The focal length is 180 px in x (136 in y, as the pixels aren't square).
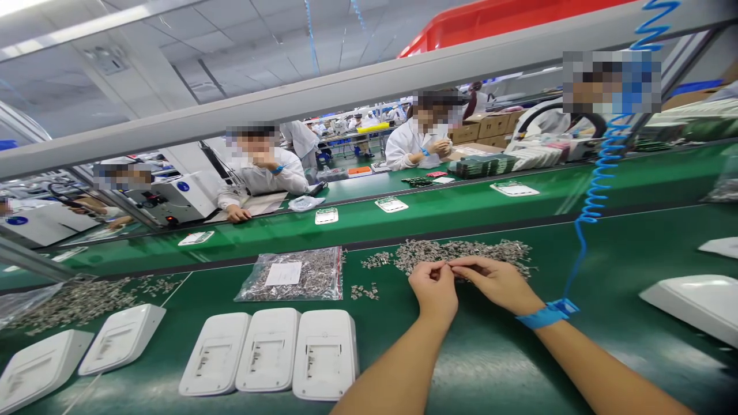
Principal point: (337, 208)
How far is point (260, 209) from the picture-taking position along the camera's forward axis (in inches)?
37.71

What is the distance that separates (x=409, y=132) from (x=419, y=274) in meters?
1.054

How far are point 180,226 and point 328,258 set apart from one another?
968 mm

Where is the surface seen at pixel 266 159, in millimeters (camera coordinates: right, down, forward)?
(-367, -337, 937)

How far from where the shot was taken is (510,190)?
0.660m

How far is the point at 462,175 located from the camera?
0.827m

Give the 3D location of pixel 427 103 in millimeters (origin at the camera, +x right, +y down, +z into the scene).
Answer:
(446, -692, 899)

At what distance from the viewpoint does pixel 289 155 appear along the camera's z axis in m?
0.996

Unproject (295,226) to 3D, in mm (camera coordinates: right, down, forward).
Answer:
(-294, 165, 1253)

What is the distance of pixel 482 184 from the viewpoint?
3.598ft

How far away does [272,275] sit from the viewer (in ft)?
1.482

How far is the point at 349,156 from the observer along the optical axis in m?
4.694

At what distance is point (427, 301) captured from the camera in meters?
0.289

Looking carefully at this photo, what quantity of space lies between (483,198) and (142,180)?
7.017 ft

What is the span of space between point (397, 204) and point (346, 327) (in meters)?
0.537

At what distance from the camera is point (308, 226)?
49.73 inches
